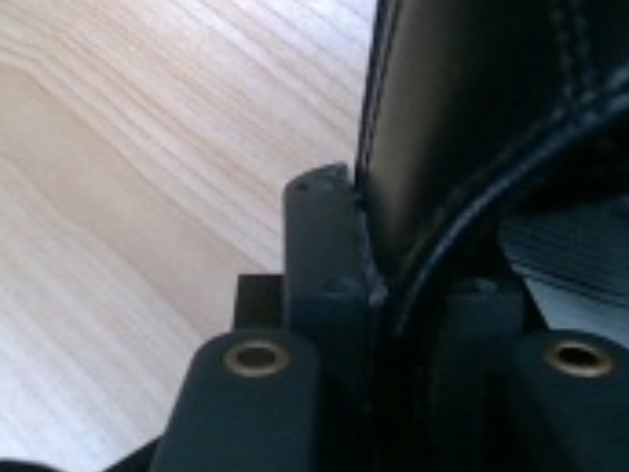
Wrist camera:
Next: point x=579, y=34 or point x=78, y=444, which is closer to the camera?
Point x=579, y=34
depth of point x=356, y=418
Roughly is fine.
Roughly 8 centimeters
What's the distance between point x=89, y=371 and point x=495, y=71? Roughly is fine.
Roughly 15 centimeters
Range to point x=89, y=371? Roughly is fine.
Roughly 20 centimeters
